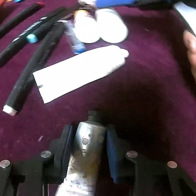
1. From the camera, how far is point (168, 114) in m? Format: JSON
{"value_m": 0.143}
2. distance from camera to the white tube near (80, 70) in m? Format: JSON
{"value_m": 0.144}
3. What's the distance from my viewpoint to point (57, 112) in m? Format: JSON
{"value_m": 0.138}
